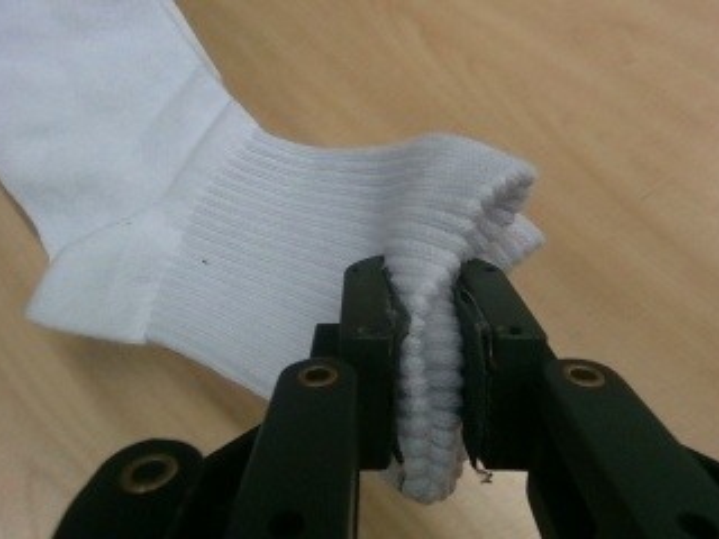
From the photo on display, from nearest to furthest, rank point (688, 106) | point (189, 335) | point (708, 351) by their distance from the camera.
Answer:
point (189, 335) < point (708, 351) < point (688, 106)

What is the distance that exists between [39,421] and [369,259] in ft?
0.446

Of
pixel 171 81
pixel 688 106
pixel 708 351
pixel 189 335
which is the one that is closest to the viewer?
pixel 189 335

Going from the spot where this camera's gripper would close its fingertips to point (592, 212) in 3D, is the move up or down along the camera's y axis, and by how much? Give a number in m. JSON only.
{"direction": "up", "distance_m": 0.029}

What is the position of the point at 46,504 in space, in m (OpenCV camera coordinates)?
(-0.098, 0.073, 0.155)

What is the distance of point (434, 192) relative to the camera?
10.6 cm

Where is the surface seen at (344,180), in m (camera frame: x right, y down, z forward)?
(-0.004, -0.024, 0.131)

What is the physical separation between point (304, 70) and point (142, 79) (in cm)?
7.3

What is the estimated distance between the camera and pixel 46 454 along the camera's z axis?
0.161 metres

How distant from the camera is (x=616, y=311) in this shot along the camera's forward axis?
16.8cm

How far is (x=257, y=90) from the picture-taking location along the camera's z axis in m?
0.225

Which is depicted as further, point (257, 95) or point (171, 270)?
point (257, 95)

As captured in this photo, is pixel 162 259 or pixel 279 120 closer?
pixel 162 259

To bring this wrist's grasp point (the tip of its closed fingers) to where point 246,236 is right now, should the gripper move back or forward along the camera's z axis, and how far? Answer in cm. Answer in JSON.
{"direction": "forward", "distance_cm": 2.5}

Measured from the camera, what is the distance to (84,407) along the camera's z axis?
167 millimetres

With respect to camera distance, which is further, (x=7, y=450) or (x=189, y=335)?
(x=7, y=450)

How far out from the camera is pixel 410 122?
21.1cm

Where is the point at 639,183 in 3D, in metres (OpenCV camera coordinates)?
(0.112, -0.035, 0.191)

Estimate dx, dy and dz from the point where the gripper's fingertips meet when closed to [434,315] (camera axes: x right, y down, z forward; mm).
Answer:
(1, 2, -23)

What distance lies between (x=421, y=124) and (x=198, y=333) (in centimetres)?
13.4

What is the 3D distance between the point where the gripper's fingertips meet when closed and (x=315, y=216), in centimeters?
3.6

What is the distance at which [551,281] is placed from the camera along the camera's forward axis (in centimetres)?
17.5

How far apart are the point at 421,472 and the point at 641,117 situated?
0.192 meters

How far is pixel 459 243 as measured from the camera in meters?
0.096

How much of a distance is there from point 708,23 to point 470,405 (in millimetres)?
253

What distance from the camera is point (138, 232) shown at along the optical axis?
156 millimetres
